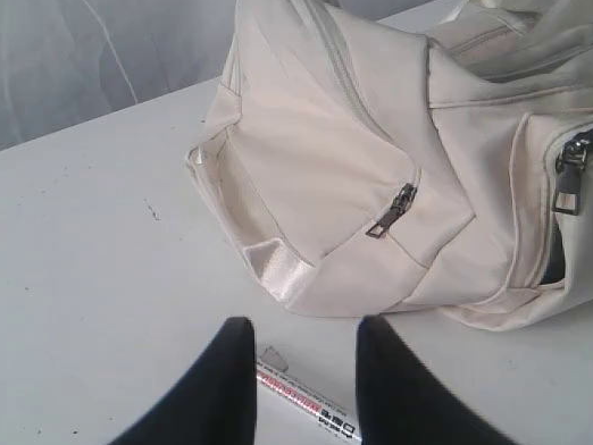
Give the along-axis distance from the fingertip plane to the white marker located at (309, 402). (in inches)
About 5.3 inches
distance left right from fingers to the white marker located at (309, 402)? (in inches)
0.2 inches right
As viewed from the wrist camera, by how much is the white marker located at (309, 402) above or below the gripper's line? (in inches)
4.9 inches down
